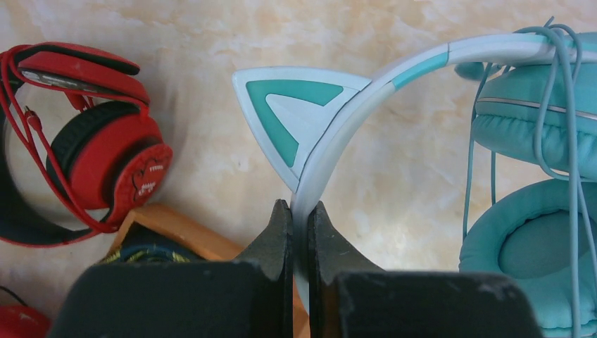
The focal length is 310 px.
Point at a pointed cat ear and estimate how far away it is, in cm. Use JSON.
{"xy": [293, 98], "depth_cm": 11.5}
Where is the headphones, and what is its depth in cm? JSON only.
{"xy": [108, 158], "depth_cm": 21.1}
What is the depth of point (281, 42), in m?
0.289
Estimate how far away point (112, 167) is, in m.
0.214
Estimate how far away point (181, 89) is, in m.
0.289
